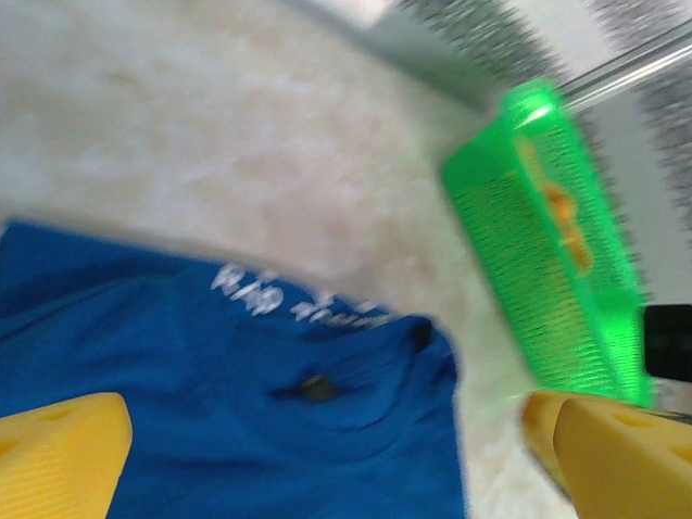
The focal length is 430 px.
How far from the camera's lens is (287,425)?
22.0 cm

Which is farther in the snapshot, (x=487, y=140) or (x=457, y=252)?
(x=457, y=252)

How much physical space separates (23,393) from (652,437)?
0.19 metres

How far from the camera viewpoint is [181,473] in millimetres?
183

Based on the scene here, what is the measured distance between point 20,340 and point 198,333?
7.0 centimetres

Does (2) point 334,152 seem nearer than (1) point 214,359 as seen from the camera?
No

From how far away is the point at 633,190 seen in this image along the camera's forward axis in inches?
24.84

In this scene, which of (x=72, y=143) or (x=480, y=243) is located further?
(x=480, y=243)

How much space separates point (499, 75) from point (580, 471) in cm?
61.8

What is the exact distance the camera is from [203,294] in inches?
8.28

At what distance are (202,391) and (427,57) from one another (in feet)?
1.57

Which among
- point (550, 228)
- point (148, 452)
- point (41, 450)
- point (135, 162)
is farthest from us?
point (550, 228)

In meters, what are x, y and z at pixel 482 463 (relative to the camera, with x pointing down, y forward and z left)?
(0.182, 0.380, -0.122)

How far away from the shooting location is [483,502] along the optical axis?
36.5 centimetres

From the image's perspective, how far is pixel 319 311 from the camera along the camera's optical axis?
0.846 ft

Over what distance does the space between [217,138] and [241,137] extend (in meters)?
0.02

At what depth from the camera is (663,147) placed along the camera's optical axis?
60.8 cm

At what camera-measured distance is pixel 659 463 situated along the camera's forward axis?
0.216ft

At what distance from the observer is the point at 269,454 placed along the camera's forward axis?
8.33 inches

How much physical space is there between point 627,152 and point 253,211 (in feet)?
2.02

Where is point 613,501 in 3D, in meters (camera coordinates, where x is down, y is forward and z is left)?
(0.044, 0.077, -0.048)

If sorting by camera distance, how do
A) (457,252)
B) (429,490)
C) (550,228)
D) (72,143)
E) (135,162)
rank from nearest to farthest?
(72,143)
(135,162)
(429,490)
(550,228)
(457,252)

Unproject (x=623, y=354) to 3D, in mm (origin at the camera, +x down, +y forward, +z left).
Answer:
(120, 539, -349)
